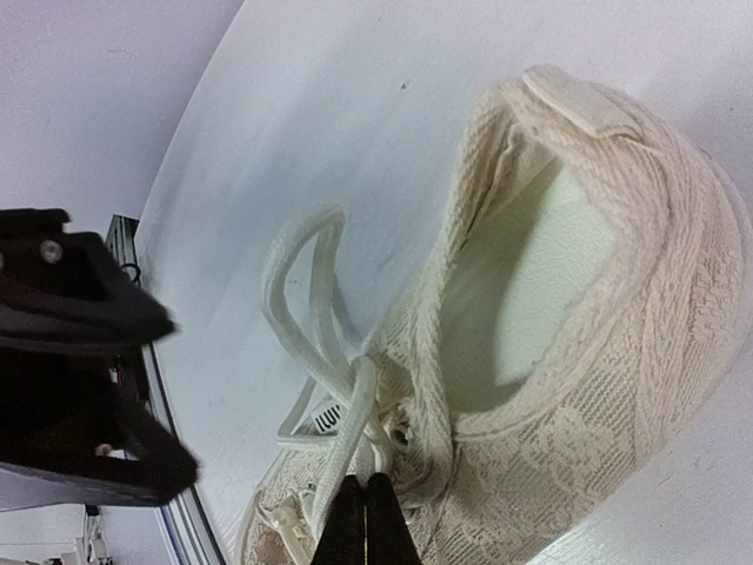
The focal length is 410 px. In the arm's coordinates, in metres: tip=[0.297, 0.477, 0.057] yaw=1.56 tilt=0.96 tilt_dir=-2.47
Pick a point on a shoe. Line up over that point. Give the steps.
Shoe: pixel (615, 281)
Going straight down, the gripper lands at: (376, 485)
Offset right in the picture: about 0.063 m
Offset up in the picture: about 0.039 m
Picture right, in the arm's axes = (cos(yaw), sin(yaw)) = (cos(1.56), sin(1.56)) = (0.011, 1.000)
Picture up, in the arm's axes = (-sin(yaw), cos(yaw)) = (-1.000, 0.011)
Move = offset right * picture right + offset up * picture up = 0.063 * (0.011, 1.000) + 0.039 * (-1.000, 0.011) = (-0.038, 0.063) m
New position = tip + move = (0.297, 0.477) + (-0.038, 0.063) = (0.259, 0.540) m
Distance to move = sqrt((-0.038)^2 + 0.063^2) = 0.074 m
Already lined up (within 0.02 m)? 0.074 >= 0.02, so no
